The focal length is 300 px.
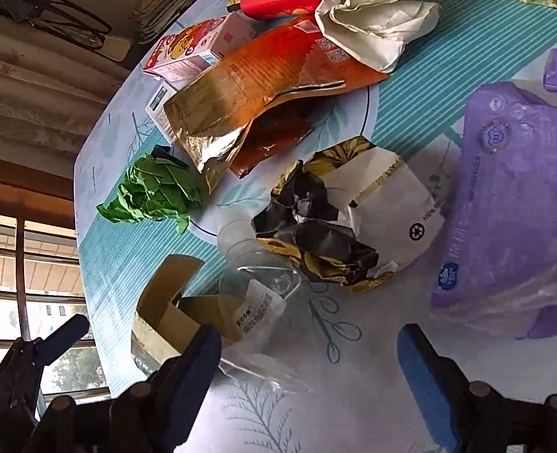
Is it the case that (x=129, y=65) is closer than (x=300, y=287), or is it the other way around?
(x=300, y=287)

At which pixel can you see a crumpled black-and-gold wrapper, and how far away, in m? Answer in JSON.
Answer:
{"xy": [336, 229], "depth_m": 0.119}

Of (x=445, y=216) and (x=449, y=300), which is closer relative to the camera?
(x=449, y=300)

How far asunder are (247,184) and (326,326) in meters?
0.114

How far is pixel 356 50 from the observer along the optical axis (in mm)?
169

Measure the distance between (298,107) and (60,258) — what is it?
74.3 cm

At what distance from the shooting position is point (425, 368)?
7.6 cm

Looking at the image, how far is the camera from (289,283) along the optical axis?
0.169 meters

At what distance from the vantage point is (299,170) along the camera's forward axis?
0.425 ft

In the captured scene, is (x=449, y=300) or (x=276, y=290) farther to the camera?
(x=276, y=290)

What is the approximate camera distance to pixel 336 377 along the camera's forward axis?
15.7cm

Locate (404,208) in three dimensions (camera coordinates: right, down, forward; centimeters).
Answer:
(5.4, -0.8, 12.1)

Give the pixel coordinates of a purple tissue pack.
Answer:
(549,205)

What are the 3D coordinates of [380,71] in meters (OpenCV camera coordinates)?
(0.063, -0.101, 0.167)

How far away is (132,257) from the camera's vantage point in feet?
0.954

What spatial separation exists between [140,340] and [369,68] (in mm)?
219

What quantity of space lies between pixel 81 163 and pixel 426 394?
0.589 m

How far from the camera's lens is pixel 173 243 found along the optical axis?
25.5 cm

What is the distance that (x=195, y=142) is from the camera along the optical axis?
0.665ft
